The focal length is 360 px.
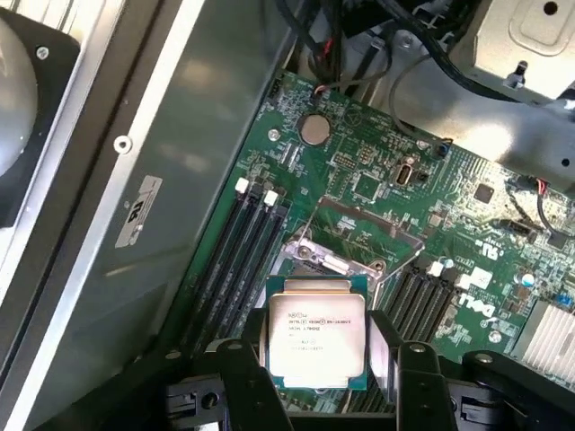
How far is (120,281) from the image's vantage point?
0.498 ft

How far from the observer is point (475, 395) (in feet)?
0.306

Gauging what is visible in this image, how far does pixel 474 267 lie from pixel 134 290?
213 mm

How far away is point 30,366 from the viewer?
96 millimetres

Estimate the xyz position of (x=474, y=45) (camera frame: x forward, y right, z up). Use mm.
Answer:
(155, 83, 77)

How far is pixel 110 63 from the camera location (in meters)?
0.092

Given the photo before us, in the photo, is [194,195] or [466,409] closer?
[466,409]

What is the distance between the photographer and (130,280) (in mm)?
163

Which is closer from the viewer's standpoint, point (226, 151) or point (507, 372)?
point (507, 372)

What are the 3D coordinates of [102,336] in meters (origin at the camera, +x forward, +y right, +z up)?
(0.164, -0.086, -0.054)

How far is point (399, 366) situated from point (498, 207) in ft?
0.613

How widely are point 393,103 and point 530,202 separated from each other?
4.49 inches

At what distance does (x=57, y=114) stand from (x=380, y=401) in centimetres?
31.8

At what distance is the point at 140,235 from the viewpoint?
14.9cm

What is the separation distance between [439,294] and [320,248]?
0.087 meters

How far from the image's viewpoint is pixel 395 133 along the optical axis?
23.8 centimetres

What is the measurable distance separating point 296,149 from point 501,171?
0.138 m

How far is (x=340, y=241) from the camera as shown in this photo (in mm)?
242

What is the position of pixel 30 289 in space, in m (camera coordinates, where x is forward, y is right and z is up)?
(0.094, -0.069, -0.019)

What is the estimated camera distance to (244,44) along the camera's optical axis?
0.170m

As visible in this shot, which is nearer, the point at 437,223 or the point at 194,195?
the point at 194,195

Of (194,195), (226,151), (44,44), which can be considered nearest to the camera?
(194,195)

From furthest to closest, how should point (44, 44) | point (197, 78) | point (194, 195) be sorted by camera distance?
point (44, 44) → point (194, 195) → point (197, 78)
